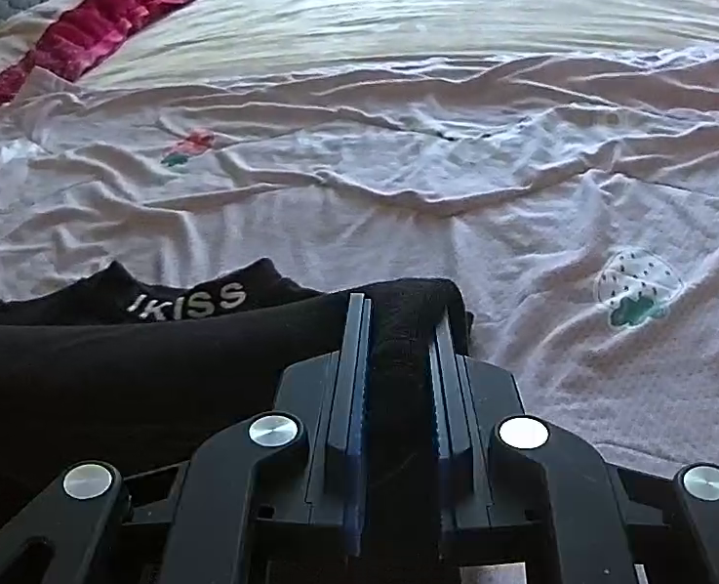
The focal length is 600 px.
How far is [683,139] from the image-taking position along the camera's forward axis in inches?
17.81

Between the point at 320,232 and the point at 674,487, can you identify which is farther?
the point at 320,232

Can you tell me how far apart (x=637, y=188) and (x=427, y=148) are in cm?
19.9

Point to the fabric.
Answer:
[10, 356]

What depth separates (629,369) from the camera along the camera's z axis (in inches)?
12.09

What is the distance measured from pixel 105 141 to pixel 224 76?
0.685ft

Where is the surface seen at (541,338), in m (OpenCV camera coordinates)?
(0.106, 0.030, 0.342)

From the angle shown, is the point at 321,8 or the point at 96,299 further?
the point at 321,8

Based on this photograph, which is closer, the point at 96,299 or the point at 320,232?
the point at 96,299

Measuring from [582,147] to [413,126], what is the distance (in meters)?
0.17

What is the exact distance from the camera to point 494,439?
8.1cm

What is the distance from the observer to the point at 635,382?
0.30 metres

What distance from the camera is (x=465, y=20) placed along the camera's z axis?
0.81m

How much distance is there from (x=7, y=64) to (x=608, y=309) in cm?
105.7

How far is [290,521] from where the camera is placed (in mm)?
72

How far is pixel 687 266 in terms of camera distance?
1.154 ft

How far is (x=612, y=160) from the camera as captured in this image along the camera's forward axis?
17.95 inches

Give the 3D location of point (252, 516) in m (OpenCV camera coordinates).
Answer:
(-0.013, 0.028, 0.070)
